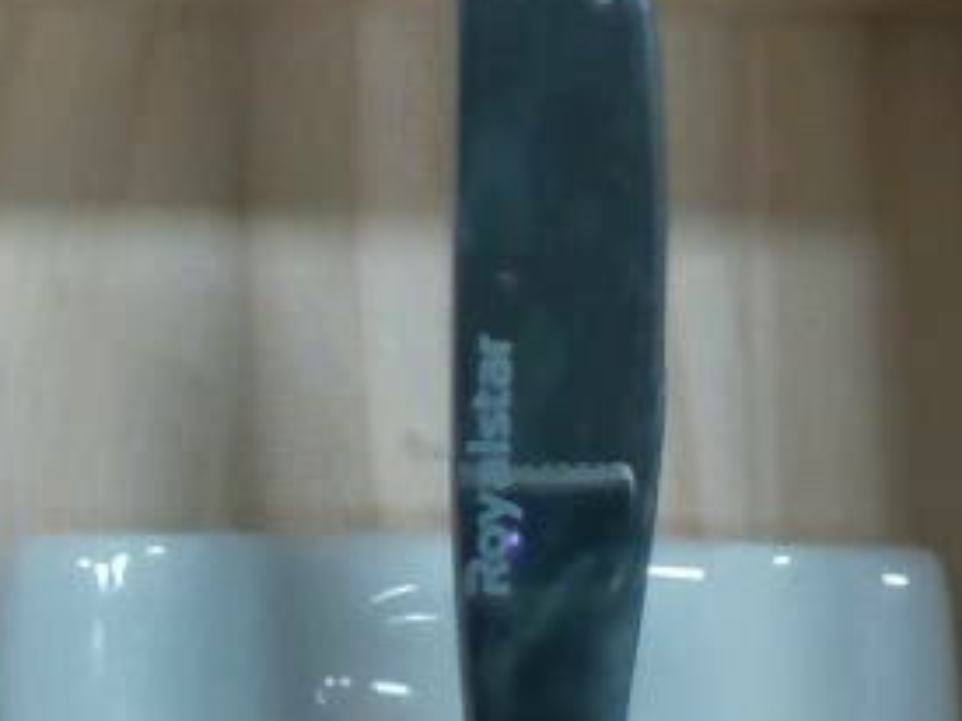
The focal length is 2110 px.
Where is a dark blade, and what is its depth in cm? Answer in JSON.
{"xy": [557, 204], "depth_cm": 16.9}
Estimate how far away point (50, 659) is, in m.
0.243
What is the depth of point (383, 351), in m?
0.261
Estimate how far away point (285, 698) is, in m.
0.242
